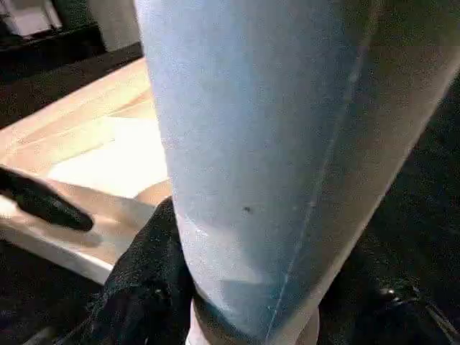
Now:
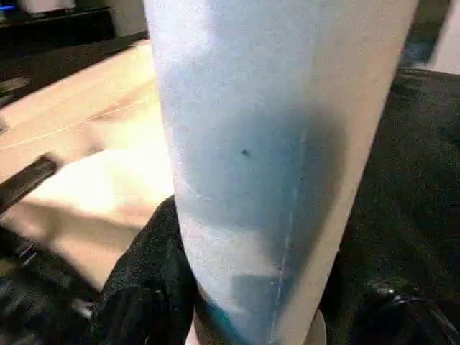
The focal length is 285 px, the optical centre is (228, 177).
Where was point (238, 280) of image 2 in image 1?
moved
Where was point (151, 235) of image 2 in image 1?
on the gripper
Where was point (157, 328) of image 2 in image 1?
on the gripper
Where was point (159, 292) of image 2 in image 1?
on the gripper
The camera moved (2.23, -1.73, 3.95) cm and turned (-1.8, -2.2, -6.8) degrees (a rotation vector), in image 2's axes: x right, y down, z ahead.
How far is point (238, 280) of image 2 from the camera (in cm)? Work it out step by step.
Match in image 1: it moved, so can't triangulate
Estimated depth ≈ 6.4 cm
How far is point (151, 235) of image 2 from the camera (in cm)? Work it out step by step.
Match in image 1: it moves with the camera, so can't triangulate
Estimated depth ≈ 7.3 cm
